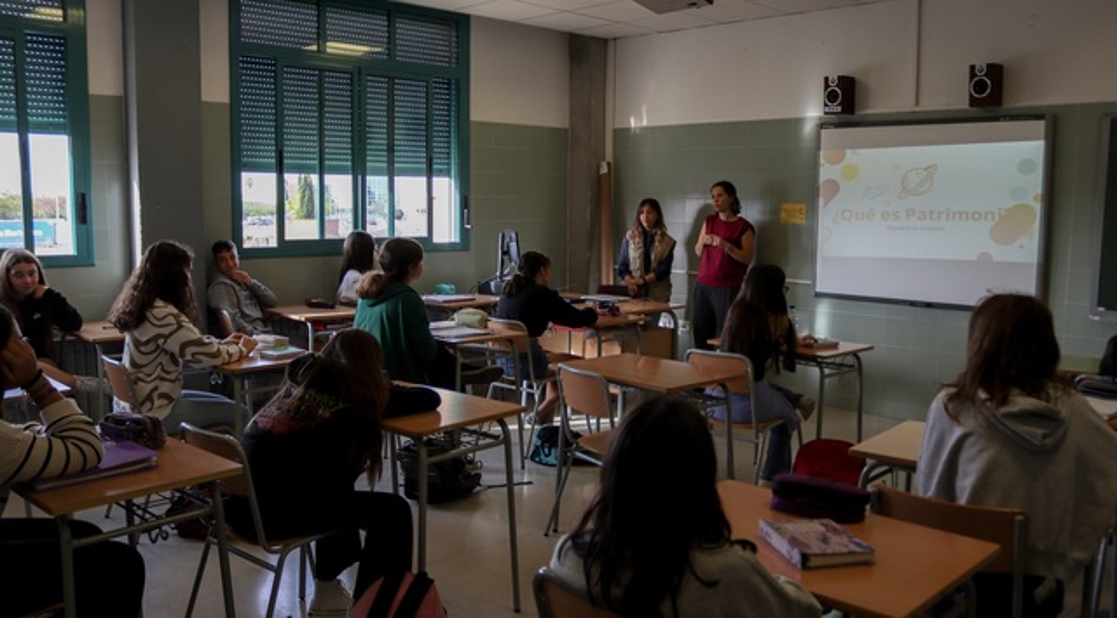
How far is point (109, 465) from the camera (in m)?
2.697
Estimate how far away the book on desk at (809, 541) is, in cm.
215.8
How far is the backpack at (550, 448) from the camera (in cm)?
568.4
